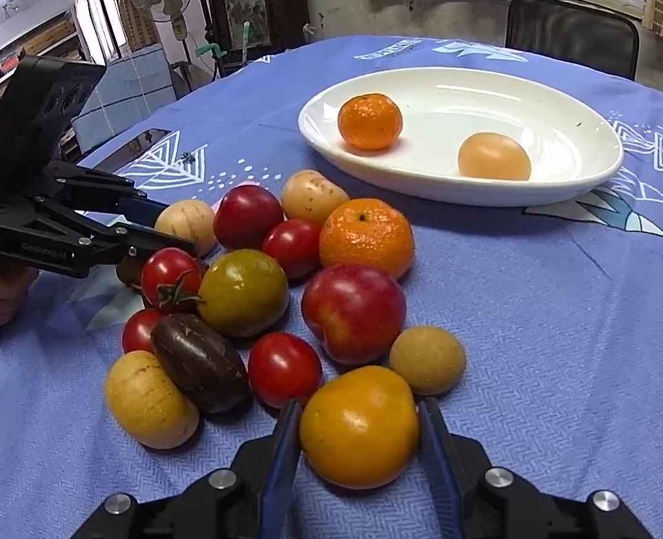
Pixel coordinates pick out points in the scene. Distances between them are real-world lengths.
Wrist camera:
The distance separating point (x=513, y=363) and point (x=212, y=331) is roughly 0.120 m.
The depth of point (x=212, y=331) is 0.131 m.
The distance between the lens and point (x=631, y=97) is 0.347 m.
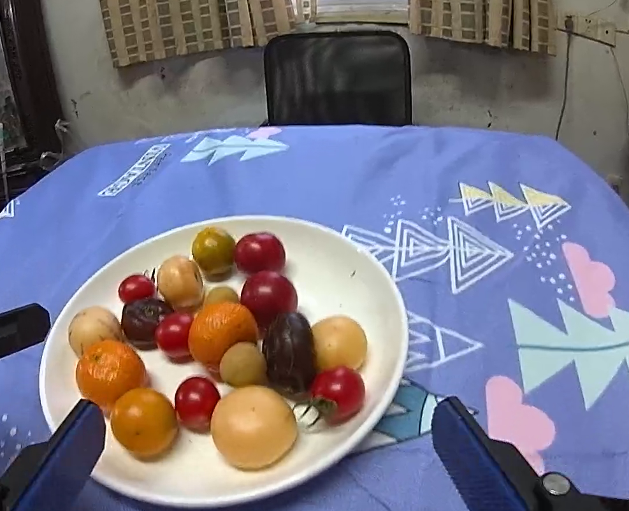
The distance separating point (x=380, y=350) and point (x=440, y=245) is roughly 0.149 m.
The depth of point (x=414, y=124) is 1.314 m.
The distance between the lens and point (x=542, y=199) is 0.391 m.
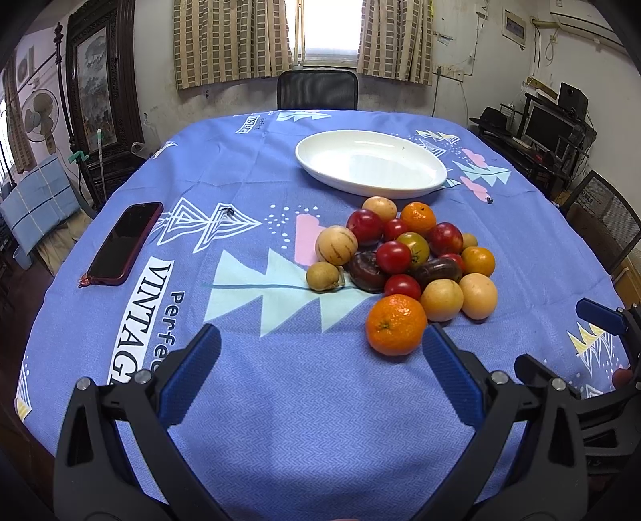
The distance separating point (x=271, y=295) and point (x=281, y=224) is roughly 0.108 m.
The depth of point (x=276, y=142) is 0.489 m.
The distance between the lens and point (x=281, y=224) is 0.294 m.
